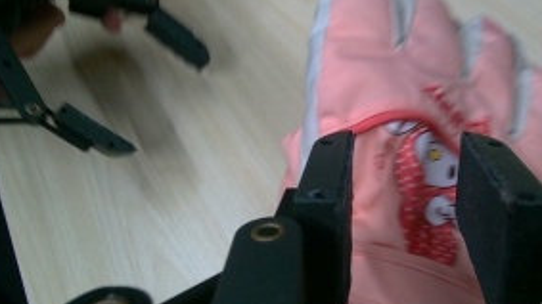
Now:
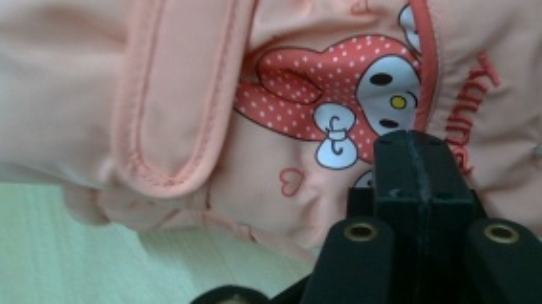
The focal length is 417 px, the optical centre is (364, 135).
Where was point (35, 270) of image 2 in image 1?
hidden
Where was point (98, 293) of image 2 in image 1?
out of view
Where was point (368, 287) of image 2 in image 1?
on the gripper
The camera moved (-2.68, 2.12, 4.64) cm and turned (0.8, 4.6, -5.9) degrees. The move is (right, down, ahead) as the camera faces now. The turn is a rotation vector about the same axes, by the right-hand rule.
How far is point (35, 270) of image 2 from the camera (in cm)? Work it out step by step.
In image 1: hidden, so can't triangulate
Estimated depth: about 15.7 cm
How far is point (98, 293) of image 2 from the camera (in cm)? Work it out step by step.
In image 1: out of view, so can't triangulate
Estimated depth: about 15.0 cm
